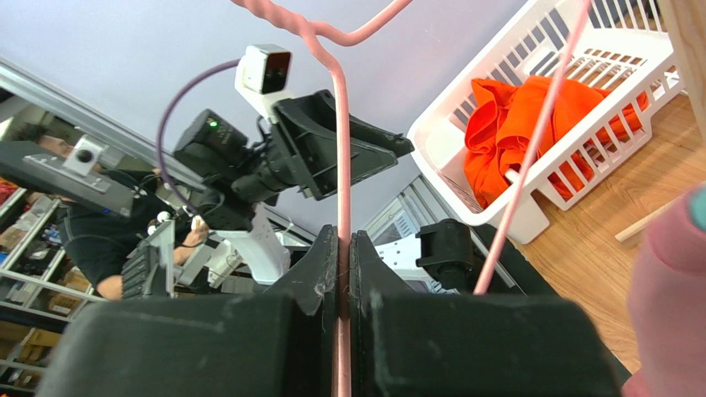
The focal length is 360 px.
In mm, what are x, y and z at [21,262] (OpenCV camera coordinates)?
(-2984, 599, 3216)

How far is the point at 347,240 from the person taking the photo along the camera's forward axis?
128mm

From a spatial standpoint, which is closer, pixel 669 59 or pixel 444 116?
pixel 669 59

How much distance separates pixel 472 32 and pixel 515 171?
327 millimetres

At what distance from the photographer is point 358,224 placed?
2.914 ft

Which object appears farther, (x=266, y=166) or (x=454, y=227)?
(x=454, y=227)

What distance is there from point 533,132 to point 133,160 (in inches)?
26.68

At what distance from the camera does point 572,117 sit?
49.2 centimetres

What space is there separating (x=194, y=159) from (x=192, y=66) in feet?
1.023

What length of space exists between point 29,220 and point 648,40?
4.799 metres

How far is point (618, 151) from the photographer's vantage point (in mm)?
486

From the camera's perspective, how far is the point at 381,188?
0.844 m

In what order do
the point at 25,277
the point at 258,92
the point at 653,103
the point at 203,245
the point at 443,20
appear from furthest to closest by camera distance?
the point at 25,277 → the point at 203,245 → the point at 443,20 → the point at 653,103 → the point at 258,92

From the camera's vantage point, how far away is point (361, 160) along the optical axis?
1.052 ft

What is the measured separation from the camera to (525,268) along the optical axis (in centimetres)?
55.4

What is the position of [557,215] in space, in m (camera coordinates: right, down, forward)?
(0.329, 0.028, 0.554)

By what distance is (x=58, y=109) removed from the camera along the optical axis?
572 mm
